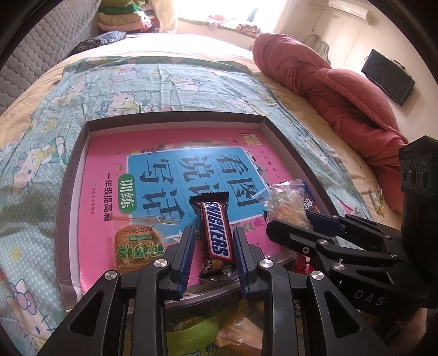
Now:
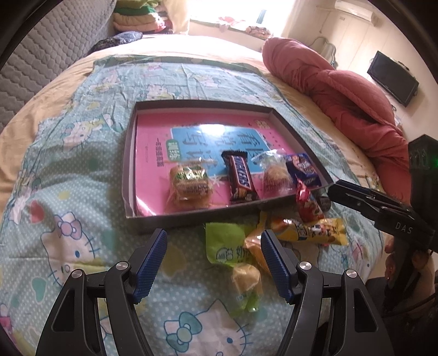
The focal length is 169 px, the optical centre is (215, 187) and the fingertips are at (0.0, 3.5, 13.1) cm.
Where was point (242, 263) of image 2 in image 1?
out of view
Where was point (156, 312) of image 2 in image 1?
out of view
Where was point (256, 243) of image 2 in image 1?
[233, 338]
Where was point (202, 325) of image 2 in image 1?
out of view
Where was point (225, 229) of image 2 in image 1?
[187, 334]
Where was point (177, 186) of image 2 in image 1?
[119, 268]
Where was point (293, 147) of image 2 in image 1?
[291, 169]
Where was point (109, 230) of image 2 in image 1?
[58, 310]
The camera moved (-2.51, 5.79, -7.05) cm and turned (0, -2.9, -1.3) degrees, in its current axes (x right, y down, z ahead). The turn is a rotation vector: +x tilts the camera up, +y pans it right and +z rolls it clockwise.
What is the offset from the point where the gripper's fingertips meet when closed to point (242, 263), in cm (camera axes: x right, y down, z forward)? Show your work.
Match in image 1: out of view, so can't triangulate
Estimated depth: about 14.8 cm
Right of the camera: about 2.5 cm
Down from the camera: about 7.2 cm
From the fingertips = (right, down, depth) - fingertips = (2.5, 7.2, 14.8) - (0.0, 3.5, 13.1) = (2.5, 3.7, 1.7) cm
Would the fingertips close on that exact spot? no
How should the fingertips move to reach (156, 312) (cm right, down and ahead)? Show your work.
Match in image 1: out of view, so can't triangulate
Estimated depth: about 11.2 cm
Right of the camera: about -5.2 cm
Down from the camera: about 10.9 cm
From the fingertips = (right, down, depth) - fingertips = (-5.2, 10.9, 11.2) - (0.0, 3.5, 13.1) = (-5.2, 7.4, -1.9) cm
Would the fingertips close on that exact spot? no
